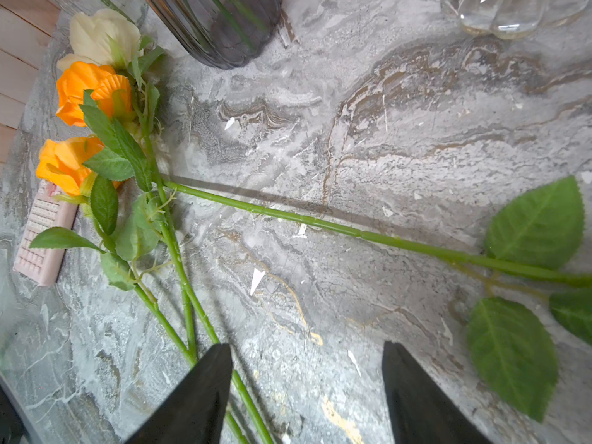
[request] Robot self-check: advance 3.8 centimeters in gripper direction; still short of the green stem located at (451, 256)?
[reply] yes
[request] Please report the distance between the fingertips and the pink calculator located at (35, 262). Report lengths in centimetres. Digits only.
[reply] 38.4
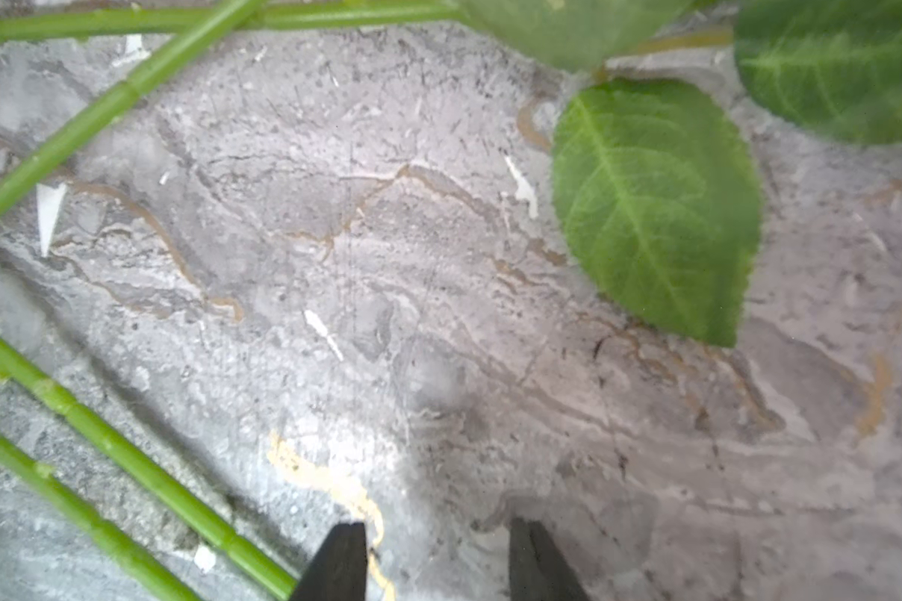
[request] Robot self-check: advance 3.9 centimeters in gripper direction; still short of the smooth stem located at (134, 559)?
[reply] no
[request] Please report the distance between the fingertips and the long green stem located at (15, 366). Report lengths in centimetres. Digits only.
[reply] 11.4
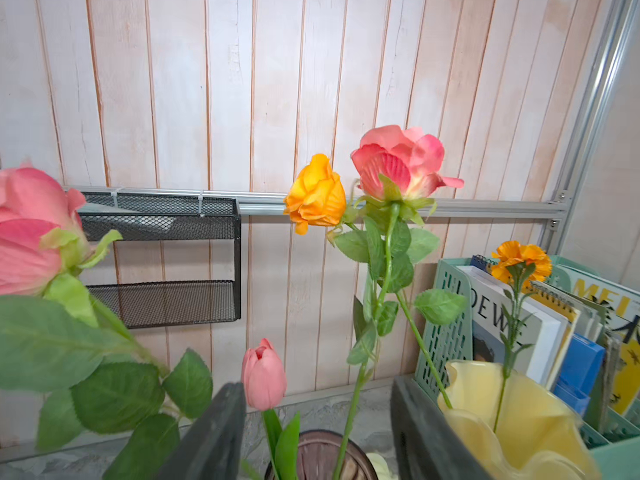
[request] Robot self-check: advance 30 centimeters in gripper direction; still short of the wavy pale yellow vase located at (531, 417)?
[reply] no
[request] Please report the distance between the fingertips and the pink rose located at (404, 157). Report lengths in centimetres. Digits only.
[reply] 14.2
